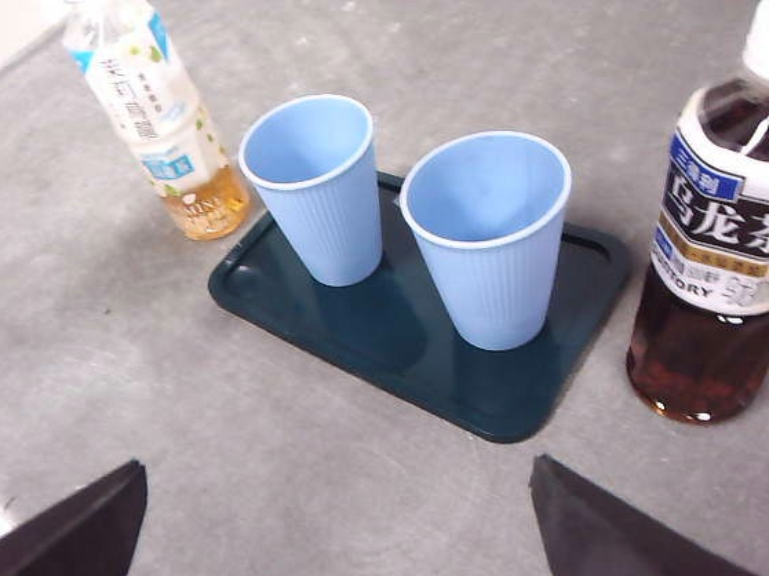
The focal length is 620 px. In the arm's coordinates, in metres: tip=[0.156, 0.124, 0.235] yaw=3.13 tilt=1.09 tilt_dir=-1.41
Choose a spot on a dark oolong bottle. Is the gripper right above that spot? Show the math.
Dark oolong bottle: pixel (714, 276)
Going straight down, the gripper lands: below the picture
Gap right in the picture ≈ 0.120 m
Gap up in the picture ≈ 0.116 m
Picture right, in the arm's axes = (cos(yaw), sin(yaw)) = (cos(3.13), sin(3.13)) = (-1.000, 0.012)
Picture up, in the arm's axes = (-sin(yaw), cos(yaw)) = (-0.012, -1.000)
Move = gap right × picture right + gap up × picture up = 0.120 × (-1.000, 0.012) + 0.116 × (-0.012, -1.000) = (-0.121, -0.115) m
New position = tip + move = (0.156, 0.124) + (-0.121, -0.115) = (0.035, 0.009) m
Distance to move = √((-0.121)² + (-0.115)²) = 0.167 m
Lined up (within 0.02 m)? 0.167 ≥ 0.02, so no
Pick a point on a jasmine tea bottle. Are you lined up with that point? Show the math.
Jasmine tea bottle: pixel (152, 104)
Going straight down, the gripper lands: below the picture
Gap right in the picture ≈ -0.155 m
Gap up in the picture ≈ 0.325 m
Picture right, in the arm's axes = (cos(yaw), sin(yaw)) = (cos(3.13), sin(3.13)) = (-1.000, 0.012)
Picture up, in the arm's axes = (-sin(yaw), cos(yaw)) = (-0.012, -1.000)
Move = gap right × picture right + gap up × picture up = -0.155 × (-1.000, 0.012) + 0.325 × (-0.012, -1.000) = (0.151, -0.327) m
New position = tip + move = (0.156, 0.124) + (0.151, -0.327) = (0.307, -0.203) m
Distance to move = √(0.151² + (-0.327)²) = 0.360 m
Lined up (within 0.02 m)? 0.360 ≥ 0.02, so no
